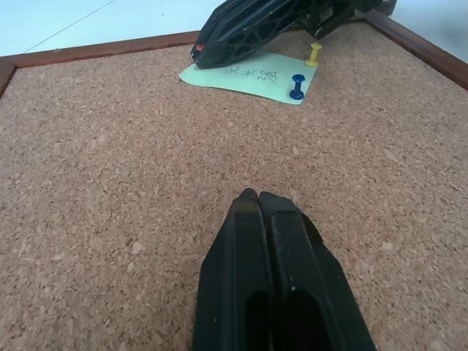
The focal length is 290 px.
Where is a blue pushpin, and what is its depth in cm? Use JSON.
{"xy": [297, 86], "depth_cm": 15.7}
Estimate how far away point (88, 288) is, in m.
0.093
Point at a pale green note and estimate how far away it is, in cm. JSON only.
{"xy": [245, 74], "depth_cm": 18.0}
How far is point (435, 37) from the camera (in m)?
0.222
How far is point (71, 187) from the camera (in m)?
0.122
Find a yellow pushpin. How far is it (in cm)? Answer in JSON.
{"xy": [314, 53], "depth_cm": 18.0}
